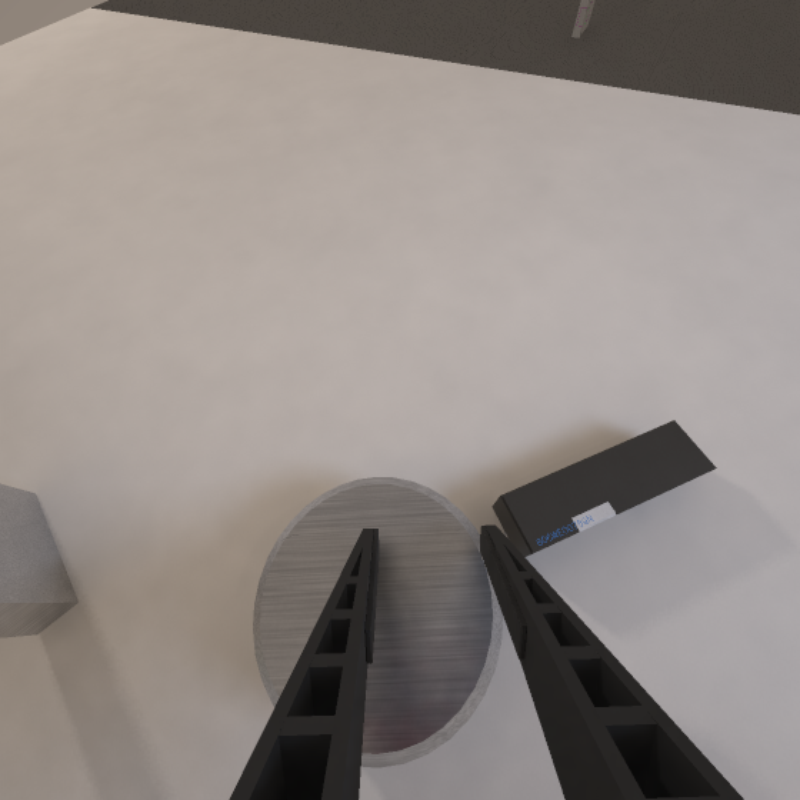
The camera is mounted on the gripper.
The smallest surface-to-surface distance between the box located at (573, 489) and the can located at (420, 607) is 1.6 centimeters.
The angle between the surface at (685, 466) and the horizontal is 0 deg.
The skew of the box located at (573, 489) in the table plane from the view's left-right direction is 22 deg.
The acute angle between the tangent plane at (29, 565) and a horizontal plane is 90 deg.
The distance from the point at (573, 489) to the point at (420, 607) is 7.7 centimeters.
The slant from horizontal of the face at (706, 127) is 0 deg.
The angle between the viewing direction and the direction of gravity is 29 deg.
